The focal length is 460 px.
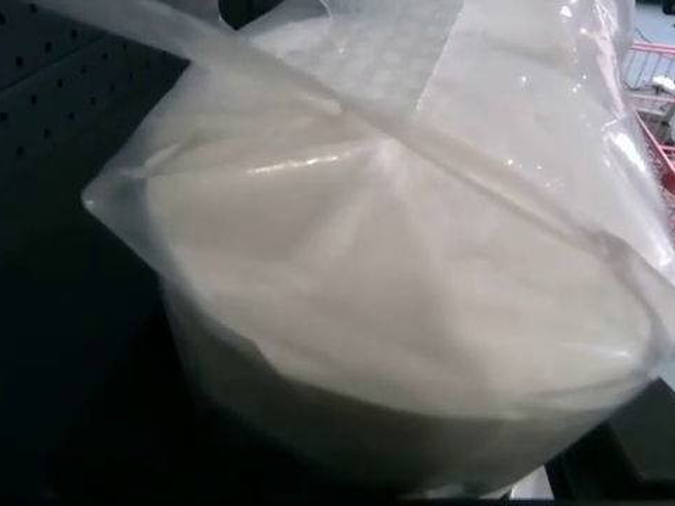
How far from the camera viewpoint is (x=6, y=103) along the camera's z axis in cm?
31.5

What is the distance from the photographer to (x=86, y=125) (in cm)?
39.2

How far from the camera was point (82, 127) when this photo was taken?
0.39 meters

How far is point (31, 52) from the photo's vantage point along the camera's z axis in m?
0.33

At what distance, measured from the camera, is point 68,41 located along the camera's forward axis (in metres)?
0.37

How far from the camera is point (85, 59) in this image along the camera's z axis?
38.4 cm

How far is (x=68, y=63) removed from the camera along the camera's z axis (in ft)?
1.21
